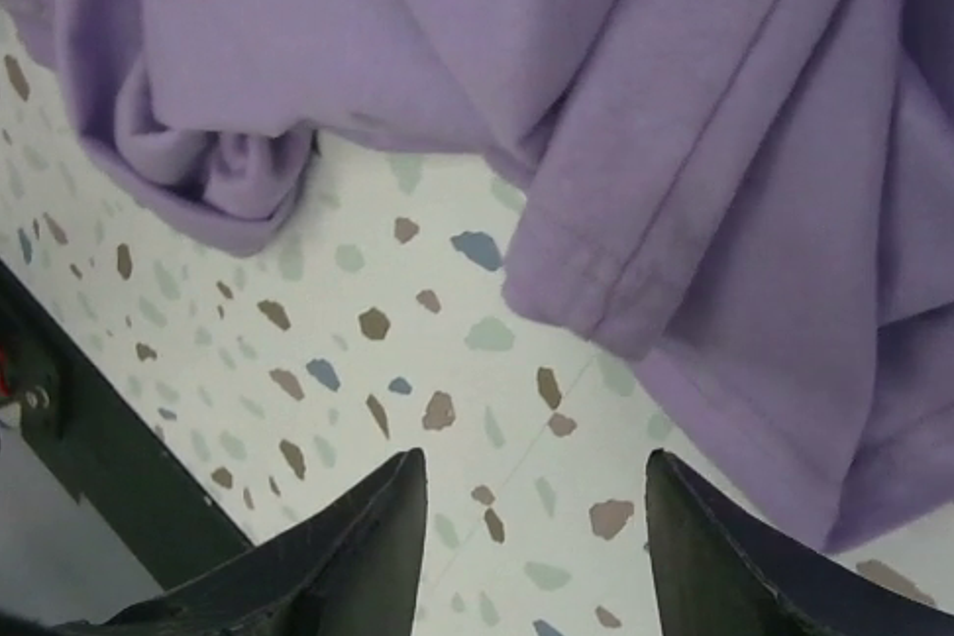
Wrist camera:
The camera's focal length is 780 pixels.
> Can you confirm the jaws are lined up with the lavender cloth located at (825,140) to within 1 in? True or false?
False.
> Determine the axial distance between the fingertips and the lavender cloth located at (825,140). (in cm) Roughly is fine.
3 cm.
